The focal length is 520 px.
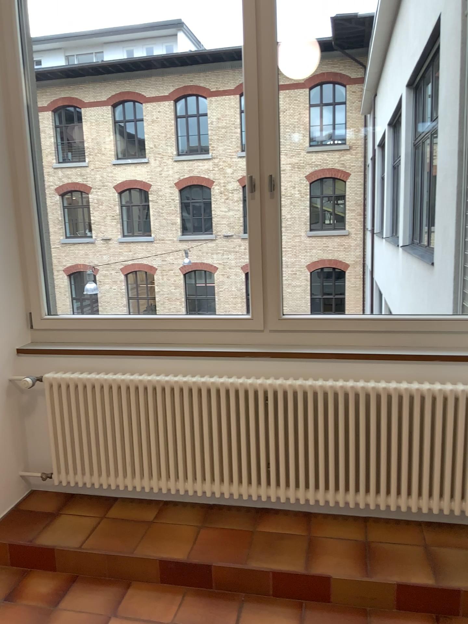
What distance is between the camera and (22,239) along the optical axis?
2787 millimetres

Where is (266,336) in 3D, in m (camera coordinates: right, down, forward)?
(0.16, 0.15, 2.55)

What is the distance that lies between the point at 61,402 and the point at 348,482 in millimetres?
1477

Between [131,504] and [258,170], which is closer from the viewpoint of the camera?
[258,170]

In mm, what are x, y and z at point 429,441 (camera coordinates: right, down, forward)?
(869, 603, 2295)

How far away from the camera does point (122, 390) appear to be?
2.55 m

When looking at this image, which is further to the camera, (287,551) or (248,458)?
(248,458)

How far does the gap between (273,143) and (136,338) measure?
118 centimetres

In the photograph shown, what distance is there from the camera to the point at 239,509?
8.54ft

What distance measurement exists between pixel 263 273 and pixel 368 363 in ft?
2.14

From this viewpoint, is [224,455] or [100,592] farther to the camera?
[224,455]

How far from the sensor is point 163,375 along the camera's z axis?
256 centimetres

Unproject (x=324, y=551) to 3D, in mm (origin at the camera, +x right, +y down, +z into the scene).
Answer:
(393, 1058, 2229)

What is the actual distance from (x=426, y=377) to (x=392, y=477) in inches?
18.9

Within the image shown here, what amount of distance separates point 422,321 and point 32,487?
2212mm

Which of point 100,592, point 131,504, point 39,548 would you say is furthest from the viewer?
point 131,504

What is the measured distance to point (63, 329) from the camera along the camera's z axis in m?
2.74

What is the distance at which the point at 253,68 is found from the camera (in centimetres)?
233

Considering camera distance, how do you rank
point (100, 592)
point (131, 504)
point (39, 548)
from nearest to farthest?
1. point (100, 592)
2. point (39, 548)
3. point (131, 504)

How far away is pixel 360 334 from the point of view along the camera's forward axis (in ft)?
8.09

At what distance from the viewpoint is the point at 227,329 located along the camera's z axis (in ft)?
8.46

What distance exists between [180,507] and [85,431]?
623 millimetres

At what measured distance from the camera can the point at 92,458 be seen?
2.67 metres
